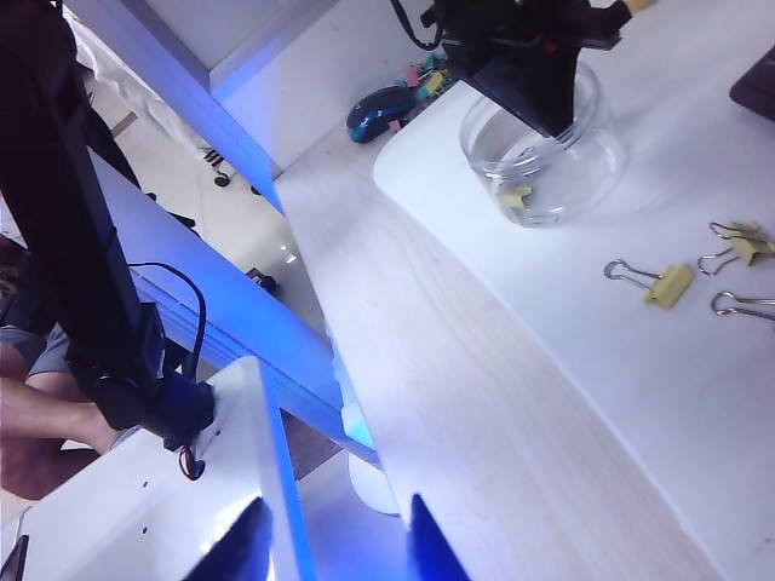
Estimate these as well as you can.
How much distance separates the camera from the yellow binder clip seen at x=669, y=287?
The distance from the camera to the yellow binder clip seen at x=669, y=287 is 31.6 centimetres.
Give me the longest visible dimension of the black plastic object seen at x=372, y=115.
The longest side of the black plastic object seen at x=372, y=115 is approximately 9.5 centimetres.
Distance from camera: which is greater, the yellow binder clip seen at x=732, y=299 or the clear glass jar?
Between the clear glass jar and the yellow binder clip seen at x=732, y=299, the one that lies farther from the camera is the clear glass jar.
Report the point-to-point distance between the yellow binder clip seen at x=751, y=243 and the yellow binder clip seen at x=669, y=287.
The yellow binder clip seen at x=751, y=243 and the yellow binder clip seen at x=669, y=287 sit about 4.7 centimetres from each other.
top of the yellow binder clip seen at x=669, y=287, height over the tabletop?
Measured up from the tabletop, the highest point of the yellow binder clip seen at x=669, y=287 is at 6.9 centimetres.
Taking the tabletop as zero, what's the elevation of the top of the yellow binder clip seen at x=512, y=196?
The top of the yellow binder clip seen at x=512, y=196 is 7.9 centimetres above the tabletop.
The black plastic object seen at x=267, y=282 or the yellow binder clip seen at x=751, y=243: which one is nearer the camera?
From the camera's viewpoint, the closer of the black plastic object seen at x=267, y=282 and the yellow binder clip seen at x=751, y=243 is the yellow binder clip.
